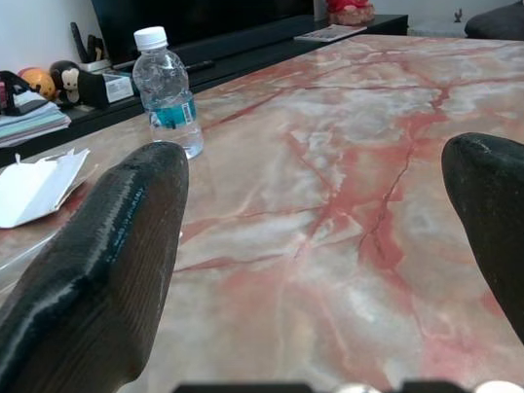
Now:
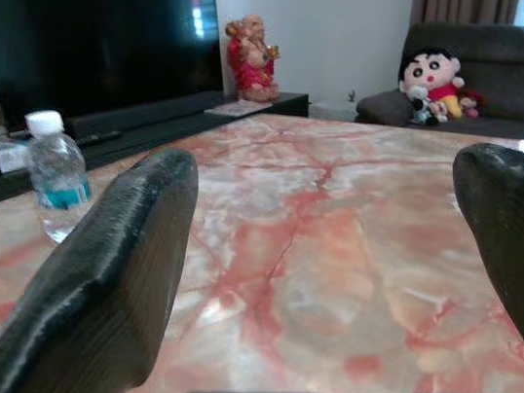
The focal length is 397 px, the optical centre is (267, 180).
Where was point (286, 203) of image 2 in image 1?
[397, 125]
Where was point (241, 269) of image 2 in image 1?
[353, 192]
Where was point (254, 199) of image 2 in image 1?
[361, 122]
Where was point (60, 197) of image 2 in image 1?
[169, 116]
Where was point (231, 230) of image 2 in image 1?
[338, 152]
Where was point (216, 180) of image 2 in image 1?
[318, 102]
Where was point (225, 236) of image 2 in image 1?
[332, 158]
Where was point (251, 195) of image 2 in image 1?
[357, 117]
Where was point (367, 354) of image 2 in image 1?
hidden
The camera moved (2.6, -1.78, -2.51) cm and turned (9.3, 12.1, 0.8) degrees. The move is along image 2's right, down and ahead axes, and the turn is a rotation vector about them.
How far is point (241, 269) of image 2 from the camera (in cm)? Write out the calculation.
In image 1: (353, 192)
Lens distortion: small
Corrected for the turn = (353, 192) rotated by (-9.3, -12.1, -0.8) degrees = (269, 256)
Disparity in x = 269 − 241 = 28 px
Pixels from centre = 269 − 267 = 2 px
Depth = (focal length × move right − pixels from centre × move ahead) ÷ disparity = (397 × 2.6 − 2 × (-2.51)) ÷ 28 = (1032.2 − (-5.02)) ÷ 28 = 1037.22 ÷ 28 = 37.0 cm
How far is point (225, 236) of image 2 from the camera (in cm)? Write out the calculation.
In image 1: (332, 158)
Lens distortion: small
Corrected for the turn = (332, 158) rotated by (-9.3, -12.1, -0.8) degrees = (248, 222)
Disparity in x = 248 − 225 = 23 px
Pixels from centre = 248 − 267 = -19 px
Depth = (focal length × move right − pixels from centre × move ahead) ÷ disparity = (397 × 2.6 − (-19) × (-2.51)) ÷ 23 = (1032.2 − 47.69) ÷ 23 = 984.51 ÷ 23 = 42.8 cm
